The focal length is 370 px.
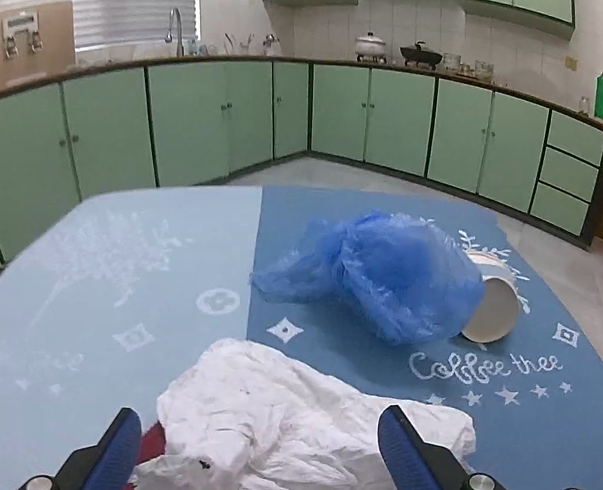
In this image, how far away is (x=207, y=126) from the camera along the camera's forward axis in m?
1.900

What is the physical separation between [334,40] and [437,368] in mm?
3160

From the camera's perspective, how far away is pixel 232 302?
0.868 ft

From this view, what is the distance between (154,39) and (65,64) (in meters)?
0.799

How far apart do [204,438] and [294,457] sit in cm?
3.9

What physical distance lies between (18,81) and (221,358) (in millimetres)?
1747

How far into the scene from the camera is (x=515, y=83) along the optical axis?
208.4 cm

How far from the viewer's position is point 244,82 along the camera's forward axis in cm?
201.1

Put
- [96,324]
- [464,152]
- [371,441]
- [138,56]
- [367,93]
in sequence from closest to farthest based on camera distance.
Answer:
[371,441]
[96,324]
[138,56]
[464,152]
[367,93]

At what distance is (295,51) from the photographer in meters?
3.012

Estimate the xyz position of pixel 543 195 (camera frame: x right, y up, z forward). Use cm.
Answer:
(145.9, 36.6, 182.8)

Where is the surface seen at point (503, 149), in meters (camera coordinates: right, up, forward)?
(1.219, 0.623, 1.899)

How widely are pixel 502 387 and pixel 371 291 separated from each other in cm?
11.1

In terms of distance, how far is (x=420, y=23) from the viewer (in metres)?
2.311

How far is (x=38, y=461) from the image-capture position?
0.128 meters

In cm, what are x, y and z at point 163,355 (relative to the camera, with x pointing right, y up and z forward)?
(-8.8, -6.9, 21.1)

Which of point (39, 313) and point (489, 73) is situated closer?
point (39, 313)

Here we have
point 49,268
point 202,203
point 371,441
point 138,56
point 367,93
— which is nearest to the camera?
point 371,441

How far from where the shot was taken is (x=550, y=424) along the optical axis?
169mm

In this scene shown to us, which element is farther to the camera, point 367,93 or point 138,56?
point 367,93

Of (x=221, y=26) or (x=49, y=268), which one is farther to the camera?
(x=221, y=26)

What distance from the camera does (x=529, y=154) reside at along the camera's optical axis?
5.927ft

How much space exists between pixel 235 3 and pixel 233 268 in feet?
9.273
